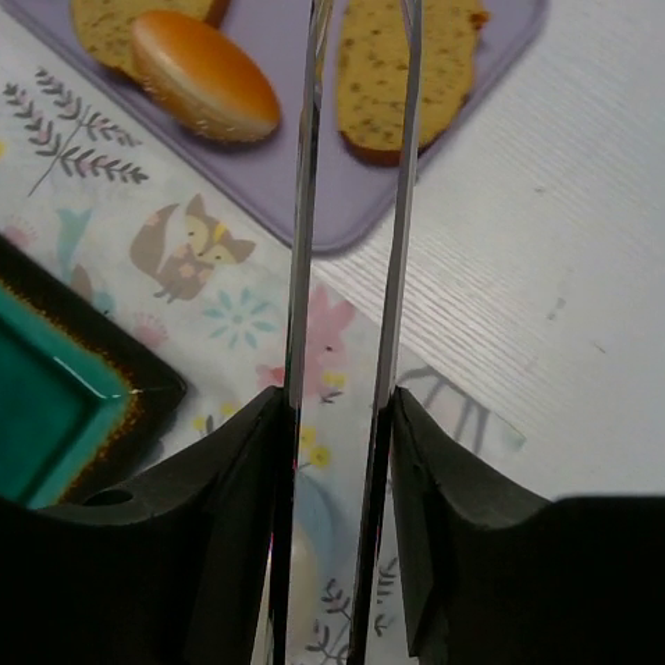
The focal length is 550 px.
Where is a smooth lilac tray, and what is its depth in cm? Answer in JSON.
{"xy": [355, 192], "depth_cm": 31.8}
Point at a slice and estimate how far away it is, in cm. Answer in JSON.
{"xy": [374, 52], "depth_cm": 29.8}
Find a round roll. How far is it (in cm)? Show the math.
Pixel: (195, 73)
Endpoints: (172, 114), (231, 42)
Span in pixels = √((231 − 172)² + (114 − 42)²) = 93 px
Physical span ≈ 4.9 cm
Depth = focal length × physical span / span in pixels = 550 × 4.9 / 93 = 29.0 cm
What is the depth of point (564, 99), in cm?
31.7
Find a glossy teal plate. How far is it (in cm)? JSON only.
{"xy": [43, 401], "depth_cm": 31.5}
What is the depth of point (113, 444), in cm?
30.3
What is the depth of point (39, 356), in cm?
31.6
